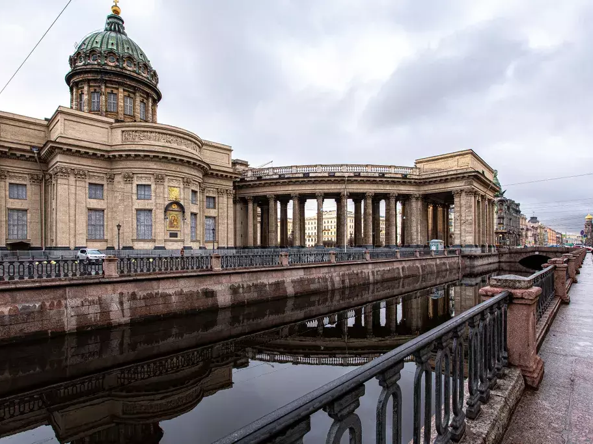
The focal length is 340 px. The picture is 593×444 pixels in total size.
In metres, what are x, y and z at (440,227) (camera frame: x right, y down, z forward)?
(23.66, 0.97, 55.87)

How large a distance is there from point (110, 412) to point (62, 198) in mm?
24312

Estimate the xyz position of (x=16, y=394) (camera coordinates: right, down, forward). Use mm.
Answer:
(-6592, 4078, 7984)

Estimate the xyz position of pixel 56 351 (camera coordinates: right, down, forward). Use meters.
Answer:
(-7.57, 4.08, 10.68)

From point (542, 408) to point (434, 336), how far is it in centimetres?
236

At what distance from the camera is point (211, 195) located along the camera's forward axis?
3743 centimetres

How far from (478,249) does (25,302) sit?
43.7 m

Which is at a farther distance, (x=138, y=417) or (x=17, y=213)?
(x=17, y=213)

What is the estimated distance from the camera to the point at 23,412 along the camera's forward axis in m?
7.25

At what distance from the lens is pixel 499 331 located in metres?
4.21

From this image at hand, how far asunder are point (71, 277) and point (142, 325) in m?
3.18

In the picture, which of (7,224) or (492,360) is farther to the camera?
(7,224)

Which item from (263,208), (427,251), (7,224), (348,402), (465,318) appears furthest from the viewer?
(263,208)

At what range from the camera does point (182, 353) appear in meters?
10.8

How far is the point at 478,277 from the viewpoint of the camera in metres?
33.5

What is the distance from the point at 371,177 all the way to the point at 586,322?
3477 cm

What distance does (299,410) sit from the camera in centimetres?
158

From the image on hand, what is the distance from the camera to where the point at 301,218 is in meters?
44.7

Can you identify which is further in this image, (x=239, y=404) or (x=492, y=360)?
(x=239, y=404)

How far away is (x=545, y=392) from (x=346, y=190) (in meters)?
37.6

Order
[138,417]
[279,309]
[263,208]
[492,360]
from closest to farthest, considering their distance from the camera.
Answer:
[492,360], [138,417], [279,309], [263,208]

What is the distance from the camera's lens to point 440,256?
3527 cm

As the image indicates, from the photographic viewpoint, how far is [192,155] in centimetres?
3032
